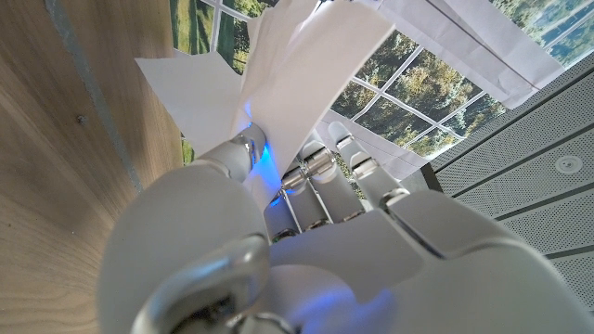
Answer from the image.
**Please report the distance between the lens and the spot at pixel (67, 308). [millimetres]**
about 248 mm

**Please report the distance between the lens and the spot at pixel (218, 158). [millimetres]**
about 83 mm

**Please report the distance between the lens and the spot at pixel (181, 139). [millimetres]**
about 661 mm

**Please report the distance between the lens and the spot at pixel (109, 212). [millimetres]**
about 304 mm

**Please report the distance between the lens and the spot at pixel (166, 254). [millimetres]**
about 47 mm

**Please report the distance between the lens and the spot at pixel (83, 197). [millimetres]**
about 240 mm

